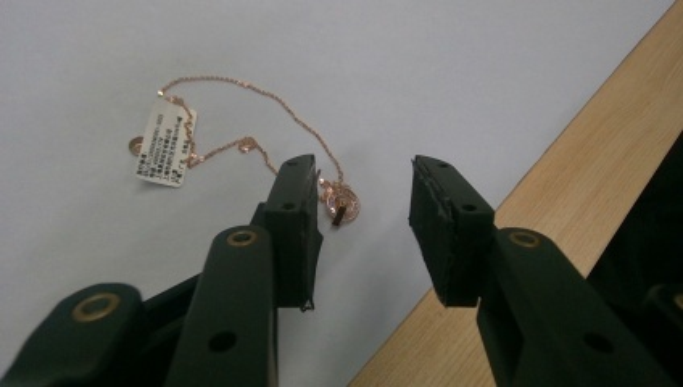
Depth to the white paper tag @ (166,142), please. Report lengths in inches. A rough figure will do. -> 5 inches or so.
Going by depth from the camera, is the surface at (87,328) the nearer one relative to the round pendant @ (342,202)? Answer yes or no. -> yes
Which one's further back, the surface at (458,62) or the surface at (313,337)? -> That's the surface at (458,62).
